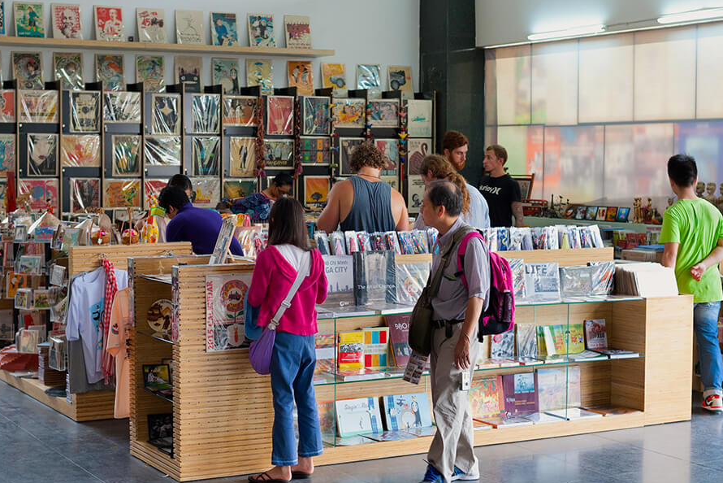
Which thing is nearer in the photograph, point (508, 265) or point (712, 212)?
point (508, 265)

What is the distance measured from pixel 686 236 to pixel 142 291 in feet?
11.8

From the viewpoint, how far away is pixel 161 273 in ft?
19.9

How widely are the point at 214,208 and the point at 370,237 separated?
18.5ft

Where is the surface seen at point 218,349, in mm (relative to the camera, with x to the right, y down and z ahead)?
(-736, 556, 5553)

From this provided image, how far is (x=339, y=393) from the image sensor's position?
6.17 m

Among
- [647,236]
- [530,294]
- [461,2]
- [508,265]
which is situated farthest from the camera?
[461,2]

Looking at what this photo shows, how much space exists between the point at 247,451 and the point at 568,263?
247 cm

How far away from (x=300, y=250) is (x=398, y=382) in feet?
4.49

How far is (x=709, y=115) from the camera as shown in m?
9.93

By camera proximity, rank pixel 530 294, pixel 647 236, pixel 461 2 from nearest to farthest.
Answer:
pixel 530 294
pixel 647 236
pixel 461 2

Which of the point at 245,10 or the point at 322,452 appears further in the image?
the point at 245,10

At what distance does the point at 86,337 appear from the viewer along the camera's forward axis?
6815 millimetres

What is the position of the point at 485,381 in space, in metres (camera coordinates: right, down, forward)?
(0.76, 0.86, 6.57)

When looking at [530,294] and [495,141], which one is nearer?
[530,294]

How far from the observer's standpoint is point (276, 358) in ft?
17.6

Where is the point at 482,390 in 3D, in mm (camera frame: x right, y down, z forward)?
(742, 911, 6572)

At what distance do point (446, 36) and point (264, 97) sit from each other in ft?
8.18

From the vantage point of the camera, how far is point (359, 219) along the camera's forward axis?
670 centimetres

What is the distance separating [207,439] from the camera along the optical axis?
219 inches

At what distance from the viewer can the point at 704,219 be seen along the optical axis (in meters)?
7.17

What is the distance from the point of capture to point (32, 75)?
10983mm

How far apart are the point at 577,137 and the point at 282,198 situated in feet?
22.0
